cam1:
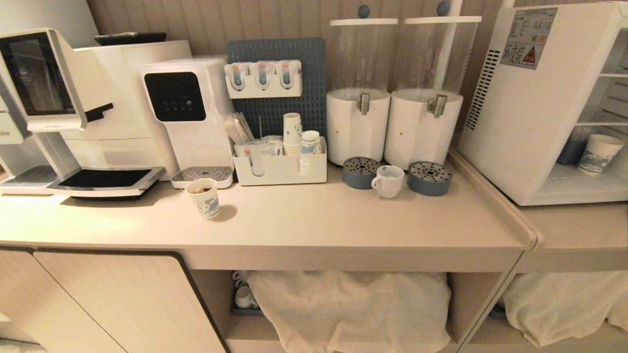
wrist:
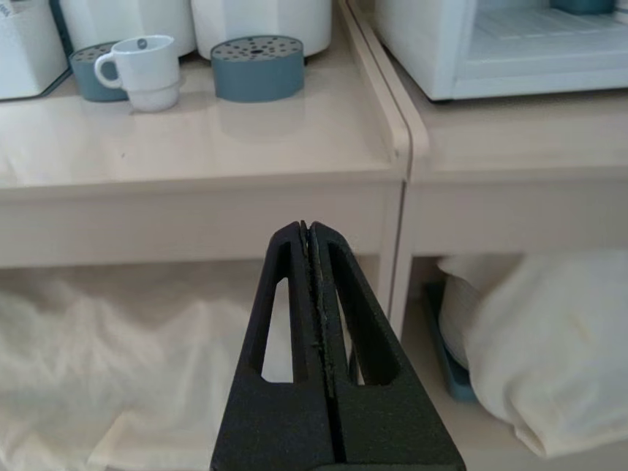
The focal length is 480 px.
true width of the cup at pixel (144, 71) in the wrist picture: 9.6 centimeters
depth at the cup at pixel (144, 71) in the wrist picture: 54.5 centimeters
